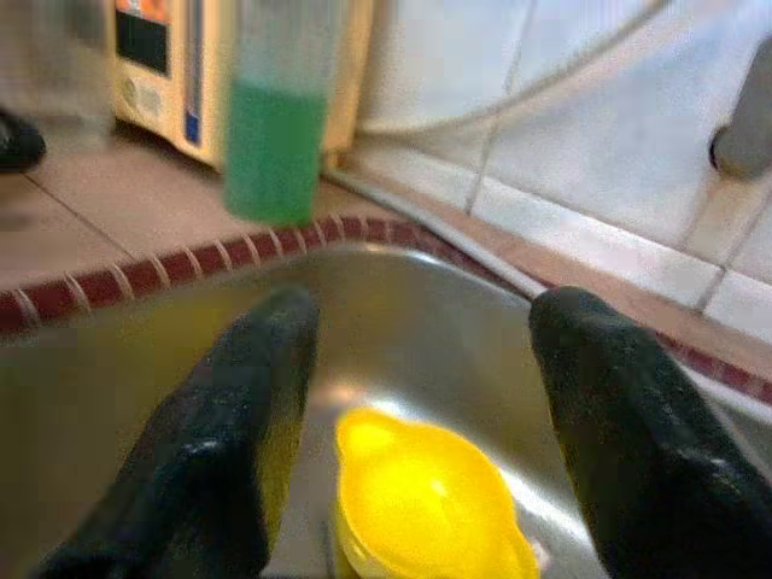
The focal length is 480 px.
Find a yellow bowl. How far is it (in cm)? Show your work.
Pixel: (425, 503)
Edges: (338, 493), (508, 493)
Size in pixels = 508 − 338 = 170 px
True size ≈ 10.3 cm
Depth = focal length × true size / size in pixels = 480 × 10.3 / 170 = 29.1 cm
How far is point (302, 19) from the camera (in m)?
0.257
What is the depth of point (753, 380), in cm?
27.3
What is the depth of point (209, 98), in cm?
30.8
